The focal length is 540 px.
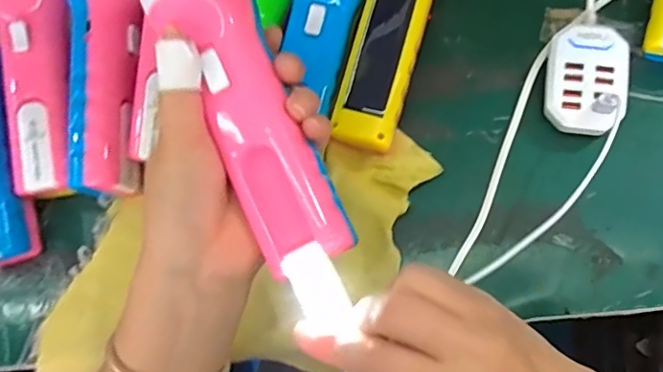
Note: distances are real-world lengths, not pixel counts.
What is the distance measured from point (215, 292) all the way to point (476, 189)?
7.08 inches

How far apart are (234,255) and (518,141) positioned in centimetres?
20.4

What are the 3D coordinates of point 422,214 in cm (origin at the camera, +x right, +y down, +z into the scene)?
(6.2, 1.9, 35.9)

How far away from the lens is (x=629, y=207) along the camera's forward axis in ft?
1.112

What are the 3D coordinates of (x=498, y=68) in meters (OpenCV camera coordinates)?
(0.124, -0.087, 0.383)

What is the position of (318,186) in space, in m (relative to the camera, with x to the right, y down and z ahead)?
(-0.004, 0.000, 0.270)

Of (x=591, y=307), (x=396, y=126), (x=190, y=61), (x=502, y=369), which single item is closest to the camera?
(x=502, y=369)

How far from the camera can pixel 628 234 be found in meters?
0.335

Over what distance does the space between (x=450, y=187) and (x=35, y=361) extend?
297mm

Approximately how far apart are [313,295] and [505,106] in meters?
0.205

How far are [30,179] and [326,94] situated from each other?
0.200 m

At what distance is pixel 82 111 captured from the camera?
389 millimetres

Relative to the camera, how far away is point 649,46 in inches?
13.10

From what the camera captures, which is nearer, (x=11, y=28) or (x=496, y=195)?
(x=496, y=195)

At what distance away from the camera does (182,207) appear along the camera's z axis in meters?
0.271

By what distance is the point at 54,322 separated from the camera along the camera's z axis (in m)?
0.408

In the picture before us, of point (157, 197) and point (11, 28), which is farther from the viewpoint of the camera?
point (11, 28)

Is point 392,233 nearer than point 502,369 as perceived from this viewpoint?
No

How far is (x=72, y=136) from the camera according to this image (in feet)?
1.281

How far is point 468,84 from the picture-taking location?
38.0 centimetres

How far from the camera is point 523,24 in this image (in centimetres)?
39.3

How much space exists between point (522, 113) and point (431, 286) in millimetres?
185

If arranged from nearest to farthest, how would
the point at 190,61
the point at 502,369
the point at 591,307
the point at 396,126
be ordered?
1. the point at 502,369
2. the point at 190,61
3. the point at 591,307
4. the point at 396,126
